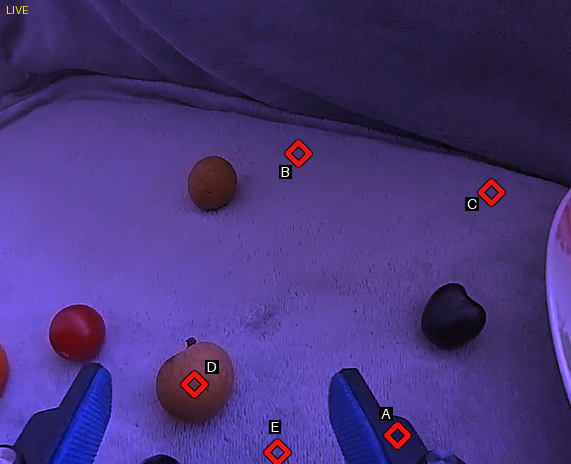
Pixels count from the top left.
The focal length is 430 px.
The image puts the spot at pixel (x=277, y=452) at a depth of 14cm.
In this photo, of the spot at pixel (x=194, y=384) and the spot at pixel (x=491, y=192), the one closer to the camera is the spot at pixel (x=194, y=384).
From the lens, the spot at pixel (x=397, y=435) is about 8cm away.
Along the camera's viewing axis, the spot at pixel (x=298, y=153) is 24cm out.
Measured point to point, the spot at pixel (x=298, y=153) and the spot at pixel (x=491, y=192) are 11cm apart.
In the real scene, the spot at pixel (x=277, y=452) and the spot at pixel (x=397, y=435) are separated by 7cm, point to point.
